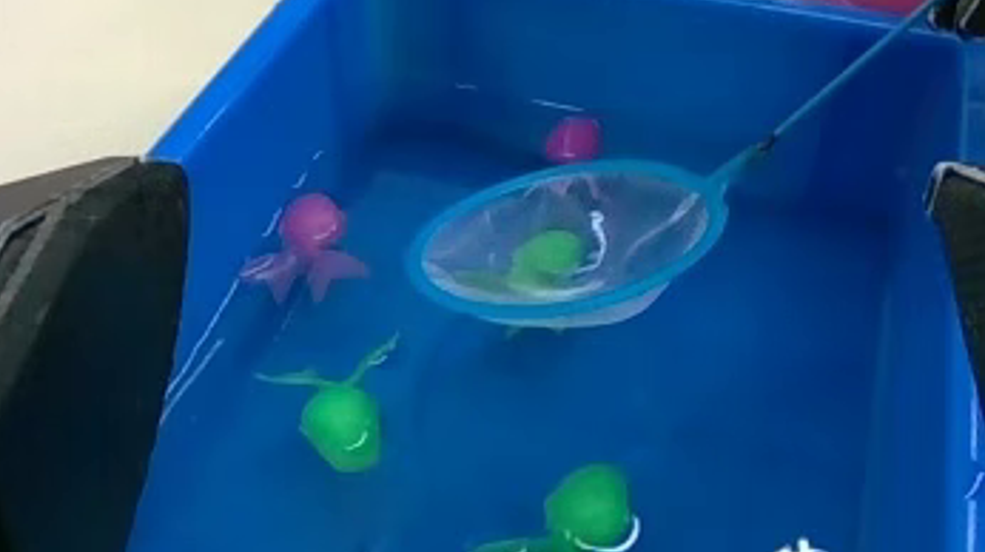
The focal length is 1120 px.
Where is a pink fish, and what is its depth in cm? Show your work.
Position in the image: (314, 226)
Edge pixels: (248, 281), (346, 228)
Size in pixels = √((346 - 248)² + (281 - 228)²) = 111 px
Real size ≈ 3.4 cm
Depth = focal length × real size / size in pixels = 1120 × 3.4 / 111 = 34.3 cm
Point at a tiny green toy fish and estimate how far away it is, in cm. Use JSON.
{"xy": [593, 519], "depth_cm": 25.4}
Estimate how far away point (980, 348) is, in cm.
9.0
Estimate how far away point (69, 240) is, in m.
0.070
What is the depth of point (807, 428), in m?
0.281
